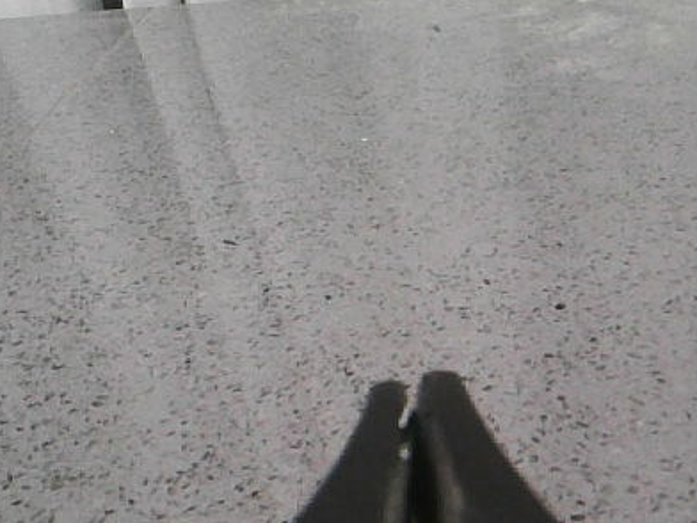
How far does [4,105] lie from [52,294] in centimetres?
21.9

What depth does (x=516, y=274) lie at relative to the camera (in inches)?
11.25

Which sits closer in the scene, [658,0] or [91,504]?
[91,504]

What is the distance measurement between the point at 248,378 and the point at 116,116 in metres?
0.243

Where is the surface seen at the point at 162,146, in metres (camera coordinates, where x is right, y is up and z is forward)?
(-0.087, 0.054, 0.415)

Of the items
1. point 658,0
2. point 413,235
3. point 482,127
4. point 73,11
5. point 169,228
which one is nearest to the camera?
point 413,235

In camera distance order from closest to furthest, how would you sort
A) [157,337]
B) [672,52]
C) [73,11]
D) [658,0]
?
[157,337] → [672,52] → [658,0] → [73,11]

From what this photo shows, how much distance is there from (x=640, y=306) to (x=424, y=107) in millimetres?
190

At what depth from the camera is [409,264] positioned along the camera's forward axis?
301 mm

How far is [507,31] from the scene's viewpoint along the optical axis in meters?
0.511

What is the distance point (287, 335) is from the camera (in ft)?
0.899

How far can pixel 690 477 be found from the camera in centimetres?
20.5

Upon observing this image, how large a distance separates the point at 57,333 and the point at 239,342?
6.1 cm

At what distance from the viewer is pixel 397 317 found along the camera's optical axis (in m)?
0.274

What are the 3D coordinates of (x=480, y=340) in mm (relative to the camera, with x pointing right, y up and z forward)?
(39, -23, 259)

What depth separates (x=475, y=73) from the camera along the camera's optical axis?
0.454 metres

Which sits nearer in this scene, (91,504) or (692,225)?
(91,504)

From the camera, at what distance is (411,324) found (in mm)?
270

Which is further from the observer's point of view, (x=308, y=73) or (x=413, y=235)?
(x=308, y=73)

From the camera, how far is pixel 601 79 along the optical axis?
42.9cm

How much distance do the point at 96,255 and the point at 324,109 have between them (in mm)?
150

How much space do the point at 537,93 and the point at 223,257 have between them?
19.0 cm

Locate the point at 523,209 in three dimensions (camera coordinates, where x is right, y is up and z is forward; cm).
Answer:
(6.6, 2.0, 32.4)
